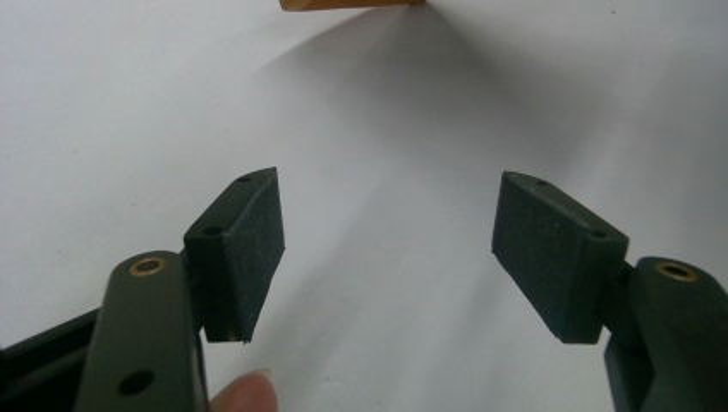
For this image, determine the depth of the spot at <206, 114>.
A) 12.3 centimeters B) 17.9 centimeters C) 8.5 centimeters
B
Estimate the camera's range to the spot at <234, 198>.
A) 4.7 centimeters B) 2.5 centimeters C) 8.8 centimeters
C
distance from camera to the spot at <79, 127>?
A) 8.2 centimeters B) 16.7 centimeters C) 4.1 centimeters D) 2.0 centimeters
B
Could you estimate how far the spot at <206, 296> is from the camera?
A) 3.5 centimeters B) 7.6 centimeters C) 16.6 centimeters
B
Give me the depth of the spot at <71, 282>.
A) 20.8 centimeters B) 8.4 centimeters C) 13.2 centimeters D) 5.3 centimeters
C
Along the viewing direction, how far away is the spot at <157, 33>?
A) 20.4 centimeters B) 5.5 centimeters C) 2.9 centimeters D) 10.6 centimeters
A
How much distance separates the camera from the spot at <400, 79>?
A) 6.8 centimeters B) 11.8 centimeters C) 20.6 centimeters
C
